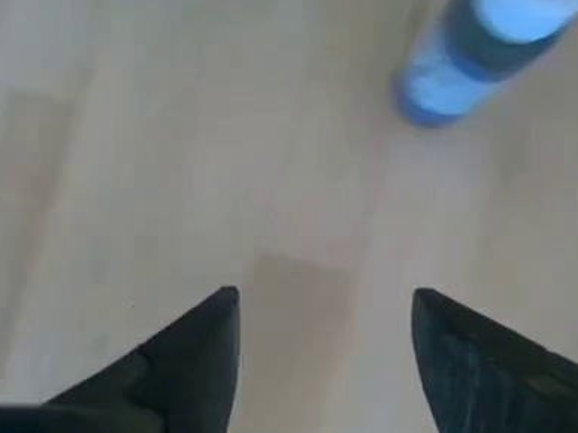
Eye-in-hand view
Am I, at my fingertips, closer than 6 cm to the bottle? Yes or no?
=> no
